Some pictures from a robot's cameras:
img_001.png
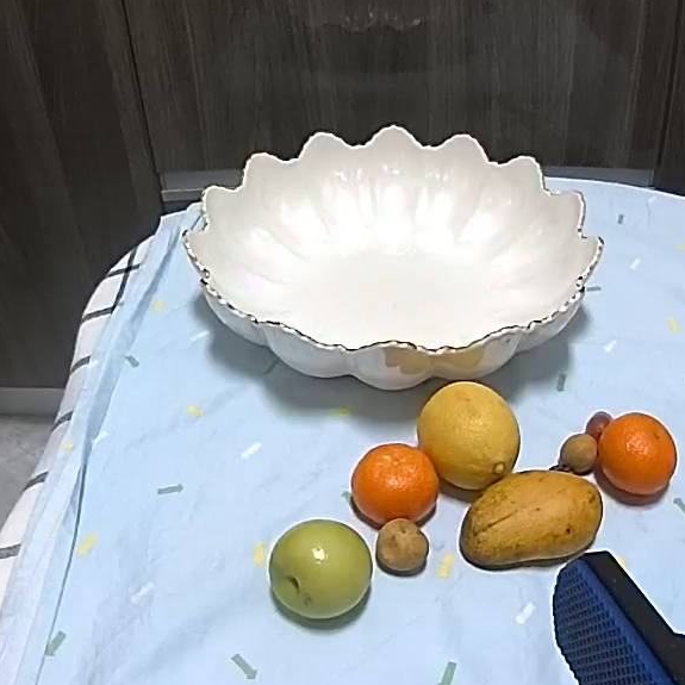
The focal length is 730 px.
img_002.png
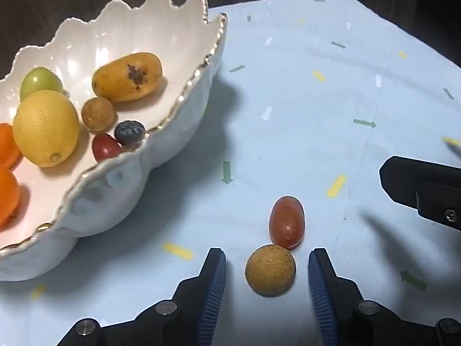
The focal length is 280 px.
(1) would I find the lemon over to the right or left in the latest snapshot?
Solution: left
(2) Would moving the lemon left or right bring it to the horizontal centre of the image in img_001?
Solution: left
